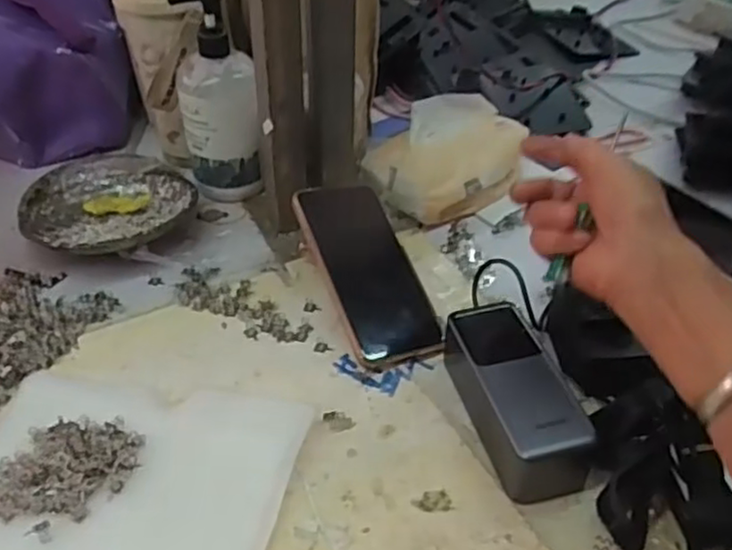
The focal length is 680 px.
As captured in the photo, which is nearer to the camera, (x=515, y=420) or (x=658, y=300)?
(x=658, y=300)

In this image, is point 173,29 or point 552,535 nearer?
point 552,535

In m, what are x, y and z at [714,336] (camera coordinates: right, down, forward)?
(0.180, 0.032, 0.350)

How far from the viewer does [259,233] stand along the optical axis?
61.6 centimetres

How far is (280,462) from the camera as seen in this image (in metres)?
0.42

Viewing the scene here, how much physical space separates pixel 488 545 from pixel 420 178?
0.32 meters

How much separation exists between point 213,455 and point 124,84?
45.3 centimetres

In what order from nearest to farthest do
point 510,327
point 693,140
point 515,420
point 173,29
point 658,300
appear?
point 658,300 → point 515,420 → point 510,327 → point 173,29 → point 693,140

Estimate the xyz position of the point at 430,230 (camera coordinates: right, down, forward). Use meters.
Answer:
(0.060, -0.041, 0.626)

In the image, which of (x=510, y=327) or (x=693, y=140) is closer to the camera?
(x=510, y=327)

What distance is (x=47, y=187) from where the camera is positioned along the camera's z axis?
0.63 meters

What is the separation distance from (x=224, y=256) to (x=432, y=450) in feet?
0.84

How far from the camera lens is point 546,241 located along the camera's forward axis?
0.42m

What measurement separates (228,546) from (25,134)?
47.5 centimetres

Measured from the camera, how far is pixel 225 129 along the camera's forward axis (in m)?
0.60

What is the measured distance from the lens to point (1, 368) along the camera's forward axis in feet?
1.58

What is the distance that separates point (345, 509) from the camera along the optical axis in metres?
0.41

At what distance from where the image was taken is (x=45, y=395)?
1.519 ft

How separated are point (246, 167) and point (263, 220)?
0.166 ft

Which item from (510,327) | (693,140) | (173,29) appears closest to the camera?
(510,327)

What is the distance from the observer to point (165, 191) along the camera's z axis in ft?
2.10

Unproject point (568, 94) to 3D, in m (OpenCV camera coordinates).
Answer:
(0.230, -0.206, 0.770)

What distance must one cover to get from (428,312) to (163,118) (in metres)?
0.33
